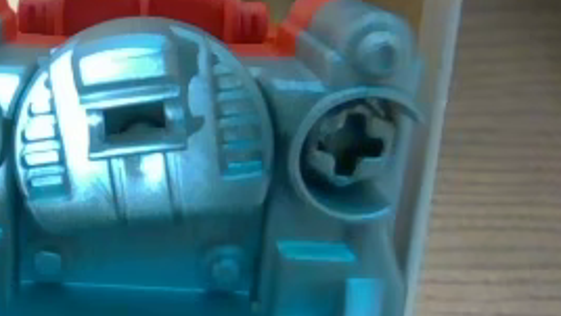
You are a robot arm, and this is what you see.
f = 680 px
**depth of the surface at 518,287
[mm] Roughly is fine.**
about 232 millimeters

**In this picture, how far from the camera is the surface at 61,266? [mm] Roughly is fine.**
about 71 millimeters

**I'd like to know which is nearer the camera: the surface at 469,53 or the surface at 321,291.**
the surface at 321,291

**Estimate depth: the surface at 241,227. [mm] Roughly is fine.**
about 74 millimeters

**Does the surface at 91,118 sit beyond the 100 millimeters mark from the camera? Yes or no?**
no

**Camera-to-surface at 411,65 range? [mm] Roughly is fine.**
about 76 millimeters

